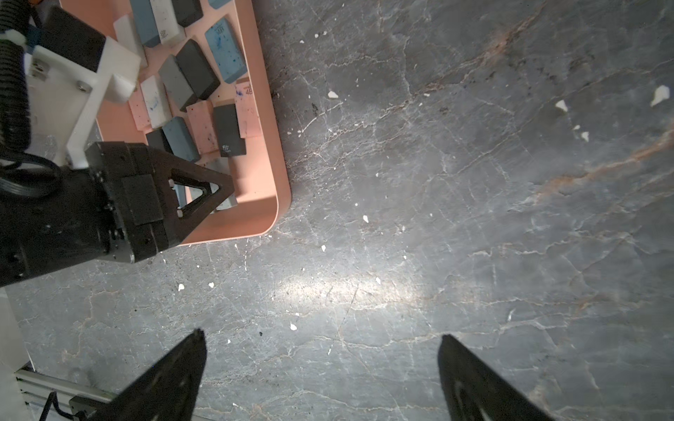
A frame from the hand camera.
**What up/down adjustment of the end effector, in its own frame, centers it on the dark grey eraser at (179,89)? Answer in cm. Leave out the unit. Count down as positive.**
-8.3

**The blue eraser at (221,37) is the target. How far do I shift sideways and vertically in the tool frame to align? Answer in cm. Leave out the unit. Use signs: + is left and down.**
(+9.8, -12.5)

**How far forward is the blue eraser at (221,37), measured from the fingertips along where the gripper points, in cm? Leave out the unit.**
20.0

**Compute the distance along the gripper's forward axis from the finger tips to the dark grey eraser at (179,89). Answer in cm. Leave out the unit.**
20.0

